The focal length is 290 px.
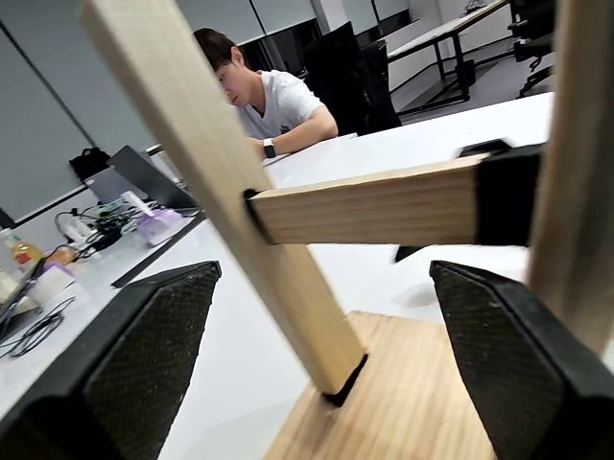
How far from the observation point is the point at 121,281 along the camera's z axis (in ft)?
1.969

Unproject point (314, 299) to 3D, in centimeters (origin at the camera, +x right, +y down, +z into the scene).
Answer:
(-0.1, 2.7, 15.8)

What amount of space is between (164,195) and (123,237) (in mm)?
249

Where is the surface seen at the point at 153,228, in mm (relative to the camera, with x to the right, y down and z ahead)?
(-397, -51, 710)

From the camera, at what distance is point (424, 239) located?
99mm

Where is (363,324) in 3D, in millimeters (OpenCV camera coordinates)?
(34, 55, 213)

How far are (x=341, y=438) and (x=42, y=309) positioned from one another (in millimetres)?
837

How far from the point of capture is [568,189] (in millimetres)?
69

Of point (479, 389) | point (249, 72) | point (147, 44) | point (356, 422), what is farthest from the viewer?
point (249, 72)

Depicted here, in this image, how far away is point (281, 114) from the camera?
102.8cm

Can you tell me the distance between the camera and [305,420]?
16.7cm

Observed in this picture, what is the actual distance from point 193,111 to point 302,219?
2.55 inches

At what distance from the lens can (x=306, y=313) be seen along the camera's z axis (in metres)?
0.154

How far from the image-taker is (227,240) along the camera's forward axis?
0.453 ft

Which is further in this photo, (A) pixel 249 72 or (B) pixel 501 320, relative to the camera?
(A) pixel 249 72

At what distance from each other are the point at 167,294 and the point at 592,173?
10.1cm

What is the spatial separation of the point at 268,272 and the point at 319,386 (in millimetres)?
79

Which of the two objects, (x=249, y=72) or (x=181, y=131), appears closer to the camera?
(x=181, y=131)

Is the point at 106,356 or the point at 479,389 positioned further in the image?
the point at 479,389

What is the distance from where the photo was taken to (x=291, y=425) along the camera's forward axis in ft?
0.547

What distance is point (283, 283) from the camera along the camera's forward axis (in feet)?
0.479

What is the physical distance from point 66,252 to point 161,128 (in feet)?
3.871

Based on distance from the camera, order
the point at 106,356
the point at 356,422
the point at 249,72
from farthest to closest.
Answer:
the point at 249,72 → the point at 356,422 → the point at 106,356
